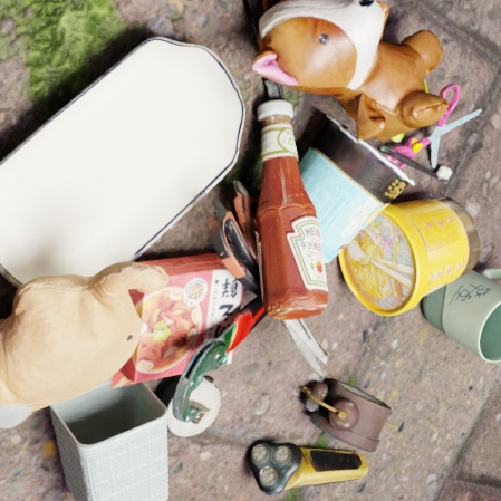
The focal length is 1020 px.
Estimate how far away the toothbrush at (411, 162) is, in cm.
107.8
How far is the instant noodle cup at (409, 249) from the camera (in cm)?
109.4
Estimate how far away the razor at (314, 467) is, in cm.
116.4
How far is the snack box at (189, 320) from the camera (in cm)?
95.8
